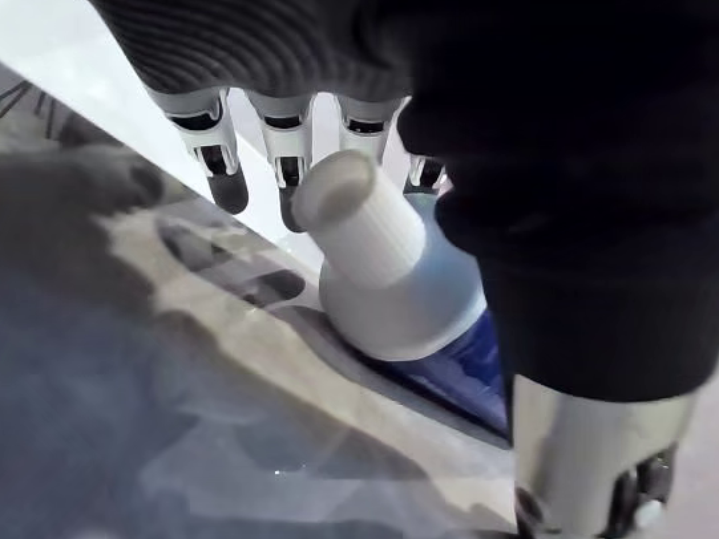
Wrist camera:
> Which of the point at (227, 381) or the point at (49, 418) is the shorter distance from the camera?
The point at (49, 418)
> Determine whether the cap at (363, 235) is located at a distance greater than 0.049 m from the camera. True or false?
True
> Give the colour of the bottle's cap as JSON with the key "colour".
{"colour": "white"}
> What's the distance from my viewpoint to the point at (181, 352) in m?
0.08 m
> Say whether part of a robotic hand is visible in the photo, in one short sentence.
Yes, part of a robotic hand is visible.
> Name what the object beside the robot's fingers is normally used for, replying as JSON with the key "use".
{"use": "holding liquid"}
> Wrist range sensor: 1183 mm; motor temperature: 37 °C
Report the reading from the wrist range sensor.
1183 mm
> Camera distance of the point at (403, 226) in m?
0.09 m
